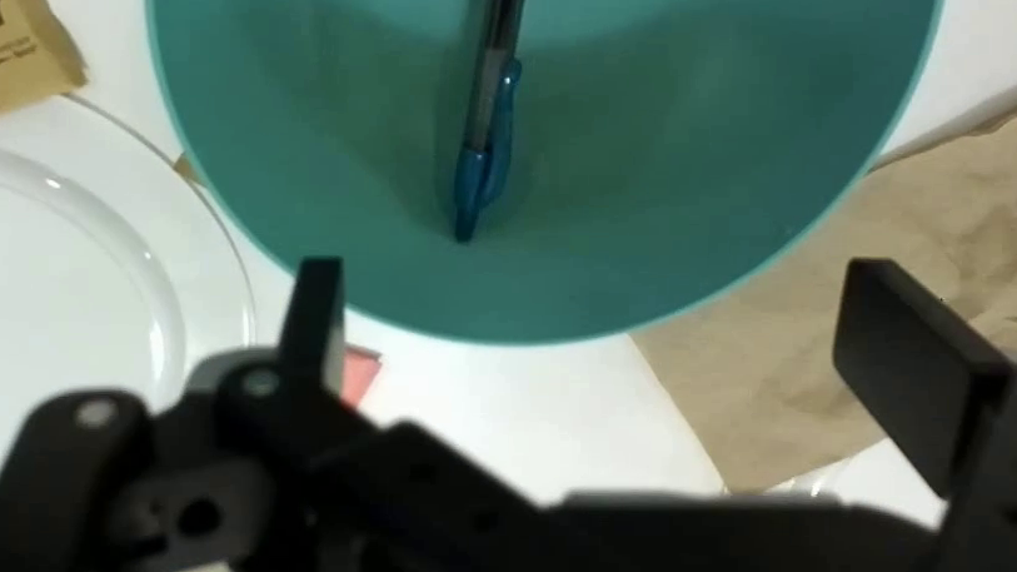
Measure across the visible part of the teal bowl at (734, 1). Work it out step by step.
Physical size ~ 16.7 cm
Edge pixels: (151, 39), (930, 39)
Size in the image = 930 - 151 = 779 px
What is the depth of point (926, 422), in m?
0.13
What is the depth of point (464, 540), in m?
0.08
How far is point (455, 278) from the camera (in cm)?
24.3
